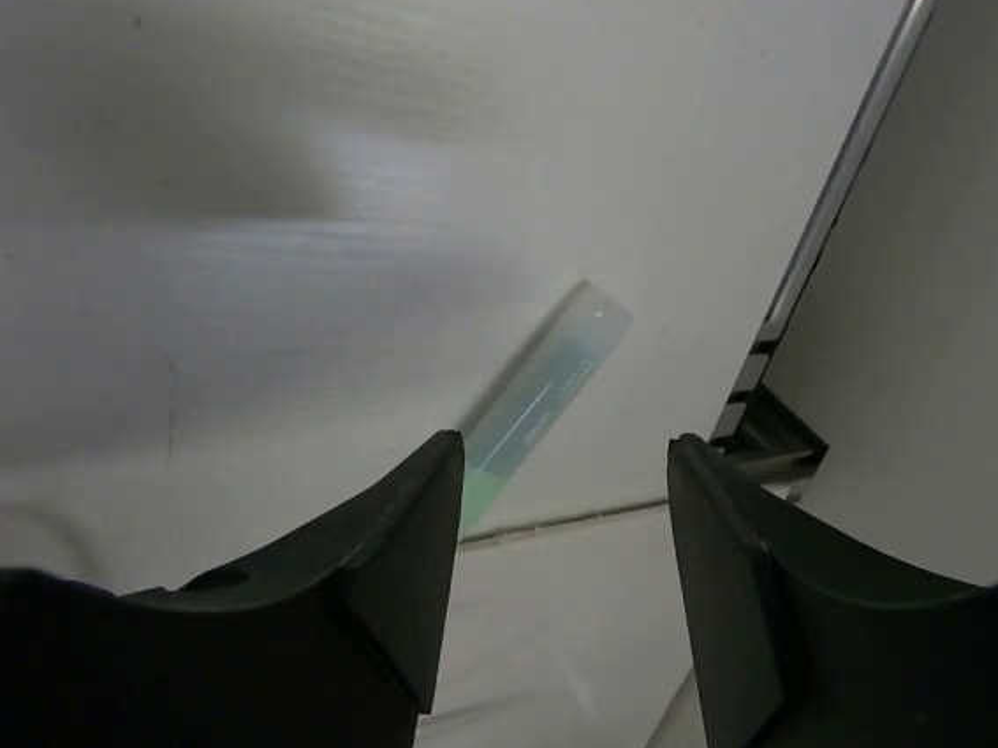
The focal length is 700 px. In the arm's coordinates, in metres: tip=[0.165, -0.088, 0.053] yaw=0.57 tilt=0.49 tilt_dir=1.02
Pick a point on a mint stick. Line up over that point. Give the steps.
Mint stick: at (537, 393)
Spot straight below the gripper: (450, 271)
Offset right in the image ≈ 0.026 m
Offset up in the image ≈ -0.058 m
Image right, in the arm's axes = (cos(yaw), sin(yaw)) = (cos(0.57), sin(0.57)) = (0.842, 0.540)
Image up, in the arm's axes = (-sin(yaw), cos(yaw)) = (-0.540, 0.842)
Move = offset right · image right + offset up · image up = 0.026 · (0.842, 0.540) + (-0.058) · (-0.540, 0.842) = (0.053, -0.035) m
Target = tip + move = (0.165, -0.088) + (0.053, -0.035) = (0.218, -0.123) m
Distance to move = √(0.053² + (-0.035)²) = 0.064 m
Already lined up (within 0.02 m)? 0.064 ≥ 0.02, so no
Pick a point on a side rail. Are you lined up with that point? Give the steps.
Side rail: at (831, 199)
Spot straight below the gripper: (450, 271)
Offset right in the image ≈ 0.153 m
Offset up in the image ≈ -0.010 m, ignoring height (the point only appears above the landing spot because of the viewpoint)
Image right, in the arm's axes = (cos(yaw), sin(yaw)) = (cos(0.57), sin(0.57)) = (0.842, 0.540)
Image up, in the arm's axes = (-sin(yaw), cos(yaw)) = (-0.540, 0.842)
Move = offset right · image right + offset up · image up = 0.153 · (0.842, 0.540) + (-0.010) · (-0.540, 0.842) = (0.134, 0.074) m
Target = tip + move = (0.165, -0.088) + (0.134, 0.074) = (0.299, -0.014) m
Distance to move = √(0.134² + 0.074²) = 0.153 m
Lined up (within 0.02 m)? 0.153 ≥ 0.02, so no
